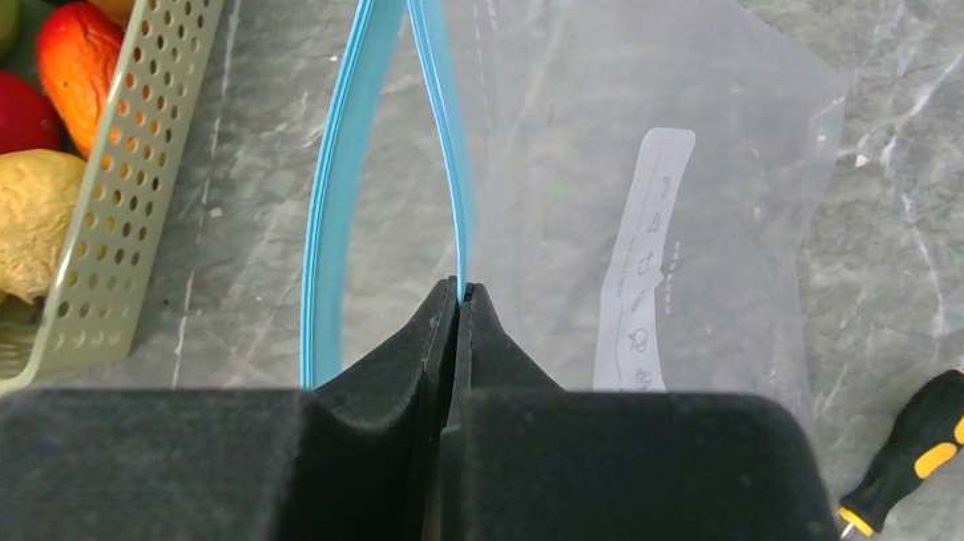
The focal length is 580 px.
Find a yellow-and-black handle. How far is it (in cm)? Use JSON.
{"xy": [939, 419], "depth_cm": 29.6}
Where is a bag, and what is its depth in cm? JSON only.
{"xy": [638, 116], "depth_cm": 35.8}
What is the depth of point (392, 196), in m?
0.353
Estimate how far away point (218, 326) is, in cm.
34.1
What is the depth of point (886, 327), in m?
0.332
